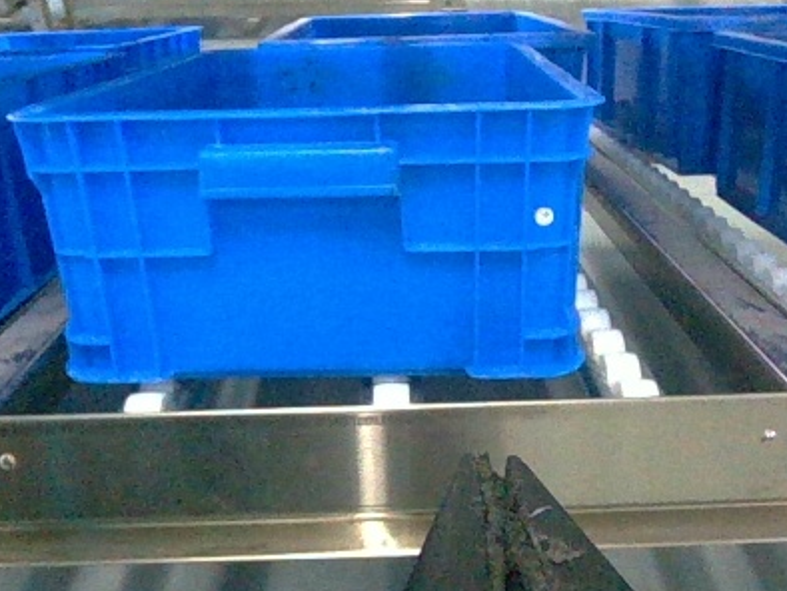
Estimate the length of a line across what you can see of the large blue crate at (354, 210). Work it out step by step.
Real span ~ 29.5 cm
Opposite edges: (49, 213), (579, 208)
Span in the image = sqrt((579 - 49)**2 + (213 - 208)**2) = 530 px
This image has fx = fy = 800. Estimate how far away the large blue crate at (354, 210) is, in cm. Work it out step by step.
Distance from the camera = focal length * real span / span in the image = 800 * 29.5 / 530 = 44.5 cm
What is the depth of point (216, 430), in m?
0.417
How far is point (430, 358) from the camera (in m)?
0.476
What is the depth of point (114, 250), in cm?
45.1
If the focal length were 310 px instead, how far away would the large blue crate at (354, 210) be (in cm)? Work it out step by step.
Distance from the camera = focal length * real span / span in the image = 310 * 29.5 / 530 = 17.3 cm
